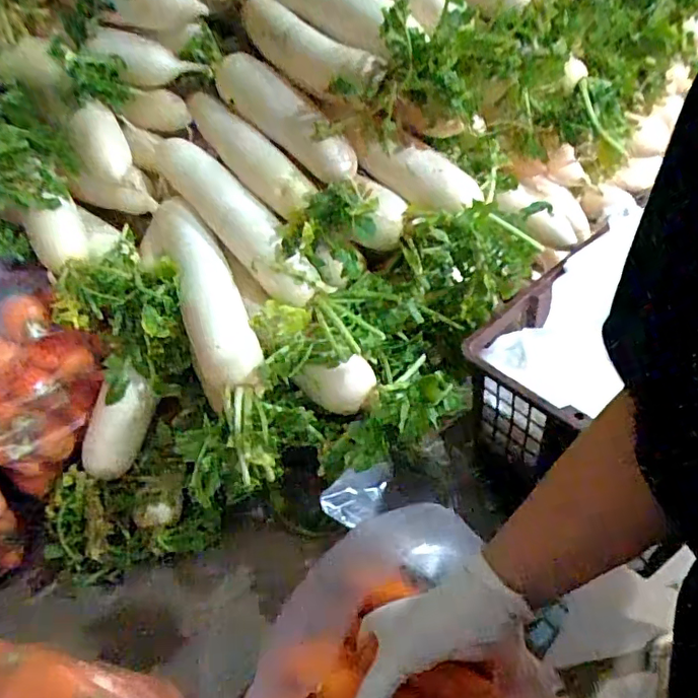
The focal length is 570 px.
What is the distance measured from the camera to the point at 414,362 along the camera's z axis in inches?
26.93

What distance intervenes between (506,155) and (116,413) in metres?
0.62

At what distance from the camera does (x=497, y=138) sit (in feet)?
2.53

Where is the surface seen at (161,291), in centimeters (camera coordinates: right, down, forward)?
(-19.8, -6.1, 59.8)

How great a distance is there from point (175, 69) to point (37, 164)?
20.9 cm

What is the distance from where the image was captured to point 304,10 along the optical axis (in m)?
0.72

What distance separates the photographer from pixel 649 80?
0.94 meters

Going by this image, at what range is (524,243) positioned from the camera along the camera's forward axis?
0.64 metres

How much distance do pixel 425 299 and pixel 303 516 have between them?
0.31 m

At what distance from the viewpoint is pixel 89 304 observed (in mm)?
623

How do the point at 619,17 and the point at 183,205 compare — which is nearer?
the point at 183,205

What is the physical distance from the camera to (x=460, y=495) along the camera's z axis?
2.314ft

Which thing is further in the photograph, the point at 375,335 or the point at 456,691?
the point at 375,335

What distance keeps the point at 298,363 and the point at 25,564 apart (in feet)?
1.34

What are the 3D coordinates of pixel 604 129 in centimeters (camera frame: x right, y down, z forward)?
(34.5, -29.7, 76.6)

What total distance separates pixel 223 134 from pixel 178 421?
35.5 cm

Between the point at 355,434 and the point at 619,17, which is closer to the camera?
the point at 355,434

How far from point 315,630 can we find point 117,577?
30.9 cm

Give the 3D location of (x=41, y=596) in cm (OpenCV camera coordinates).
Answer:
(-36.0, 28.9, 66.1)

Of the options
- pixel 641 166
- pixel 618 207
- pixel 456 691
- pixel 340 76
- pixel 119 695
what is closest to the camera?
pixel 119 695

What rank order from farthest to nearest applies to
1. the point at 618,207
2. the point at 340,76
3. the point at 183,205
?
the point at 618,207 → the point at 183,205 → the point at 340,76

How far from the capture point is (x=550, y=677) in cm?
46.7

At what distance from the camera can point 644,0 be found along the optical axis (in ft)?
2.81
